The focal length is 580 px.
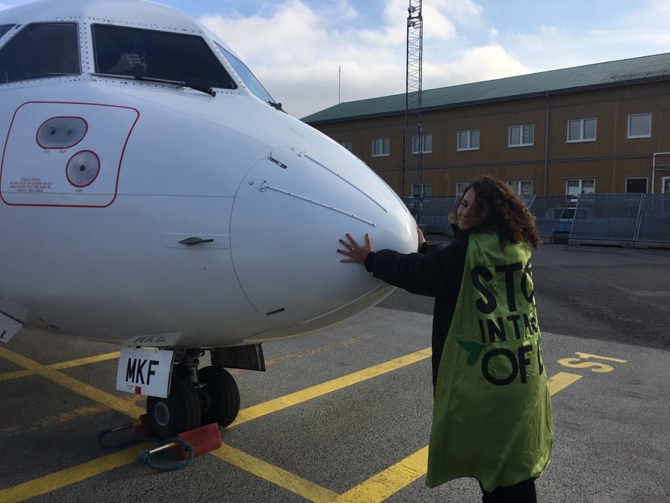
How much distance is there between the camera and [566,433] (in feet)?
14.9

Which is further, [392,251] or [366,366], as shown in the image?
[366,366]

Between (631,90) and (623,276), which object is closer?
(623,276)

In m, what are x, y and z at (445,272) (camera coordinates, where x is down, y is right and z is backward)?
(0.10, 0.51, -2.69)

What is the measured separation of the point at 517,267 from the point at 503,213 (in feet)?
0.84

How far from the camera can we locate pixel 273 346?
23.7 ft

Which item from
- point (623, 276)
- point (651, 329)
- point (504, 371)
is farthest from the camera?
point (623, 276)

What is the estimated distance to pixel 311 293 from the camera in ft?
9.21

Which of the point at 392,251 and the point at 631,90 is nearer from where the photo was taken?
the point at 392,251

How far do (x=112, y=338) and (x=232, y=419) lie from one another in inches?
54.0

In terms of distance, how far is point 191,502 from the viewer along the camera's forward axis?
3393 millimetres

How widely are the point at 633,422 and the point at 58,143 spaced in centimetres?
474

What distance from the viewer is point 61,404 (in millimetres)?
5086

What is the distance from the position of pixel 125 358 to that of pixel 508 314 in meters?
2.24

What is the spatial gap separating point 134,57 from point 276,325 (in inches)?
75.5

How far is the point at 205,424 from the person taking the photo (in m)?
4.36

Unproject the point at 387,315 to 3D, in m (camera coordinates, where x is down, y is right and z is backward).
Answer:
(1.02, 0.84, -9.30)

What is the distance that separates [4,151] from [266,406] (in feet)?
9.59

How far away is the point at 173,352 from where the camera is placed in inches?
136

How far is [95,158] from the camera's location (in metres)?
3.08

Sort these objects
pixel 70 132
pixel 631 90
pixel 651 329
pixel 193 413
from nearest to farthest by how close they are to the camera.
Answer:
1. pixel 70 132
2. pixel 193 413
3. pixel 651 329
4. pixel 631 90

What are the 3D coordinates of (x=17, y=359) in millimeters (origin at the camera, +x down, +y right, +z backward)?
(1225, -3585, -6547)

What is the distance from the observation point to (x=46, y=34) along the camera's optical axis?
3.68m
